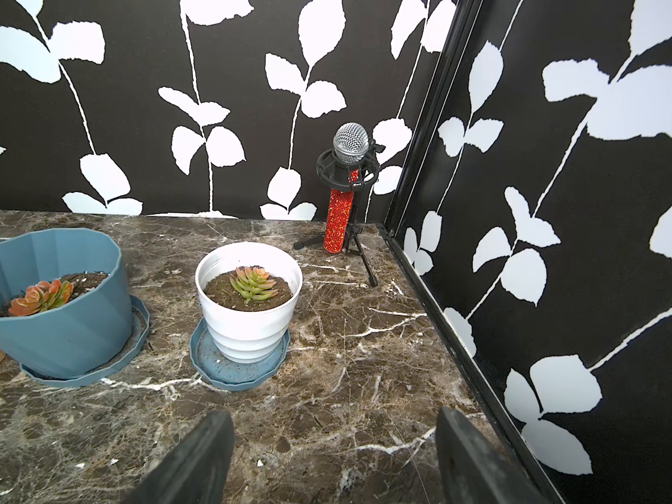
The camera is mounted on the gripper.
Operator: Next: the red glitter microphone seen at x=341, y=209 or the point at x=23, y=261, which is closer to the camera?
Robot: The point at x=23, y=261, it seems.
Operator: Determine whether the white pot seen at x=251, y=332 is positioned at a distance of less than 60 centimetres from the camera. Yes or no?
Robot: Yes
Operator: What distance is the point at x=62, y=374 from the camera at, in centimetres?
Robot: About 31.3 centimetres.
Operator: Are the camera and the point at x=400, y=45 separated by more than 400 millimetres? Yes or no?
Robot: Yes
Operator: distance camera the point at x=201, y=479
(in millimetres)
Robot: It's 72 millimetres away.
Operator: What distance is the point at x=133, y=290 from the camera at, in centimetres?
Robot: I'd say 44.5 centimetres.
